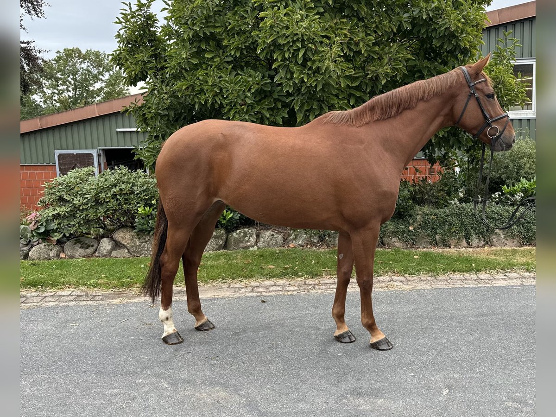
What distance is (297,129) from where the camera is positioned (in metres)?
3.24

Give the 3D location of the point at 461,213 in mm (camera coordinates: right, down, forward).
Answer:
(3202, 85, 6586)

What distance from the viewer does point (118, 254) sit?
6273 mm

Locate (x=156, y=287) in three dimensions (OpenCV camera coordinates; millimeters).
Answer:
(-1128, 735, 3518)

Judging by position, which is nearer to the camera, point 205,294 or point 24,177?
point 205,294

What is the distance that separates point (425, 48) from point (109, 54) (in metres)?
5.35

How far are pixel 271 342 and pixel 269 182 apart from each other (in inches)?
54.4

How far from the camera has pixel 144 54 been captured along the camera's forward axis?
6402 mm

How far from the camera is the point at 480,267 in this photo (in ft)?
16.8

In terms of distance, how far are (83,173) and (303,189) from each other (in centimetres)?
548

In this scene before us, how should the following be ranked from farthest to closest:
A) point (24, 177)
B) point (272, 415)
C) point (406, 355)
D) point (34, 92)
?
point (34, 92)
point (24, 177)
point (406, 355)
point (272, 415)

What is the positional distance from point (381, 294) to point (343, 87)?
2.94 meters

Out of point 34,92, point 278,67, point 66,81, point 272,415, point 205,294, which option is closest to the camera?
point 272,415

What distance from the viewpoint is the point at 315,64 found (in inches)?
198

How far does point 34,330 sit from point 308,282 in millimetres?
2954

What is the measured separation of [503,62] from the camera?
6512 mm

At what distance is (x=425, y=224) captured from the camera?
6.55m

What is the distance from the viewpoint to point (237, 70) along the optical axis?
5.94 metres

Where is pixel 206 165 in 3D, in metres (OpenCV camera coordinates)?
(-0.60, -0.36, 3.18)

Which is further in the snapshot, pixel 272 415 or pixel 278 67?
pixel 278 67

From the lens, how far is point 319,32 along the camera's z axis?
511cm

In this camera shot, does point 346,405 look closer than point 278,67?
Yes

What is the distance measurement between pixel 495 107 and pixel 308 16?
3.41 meters
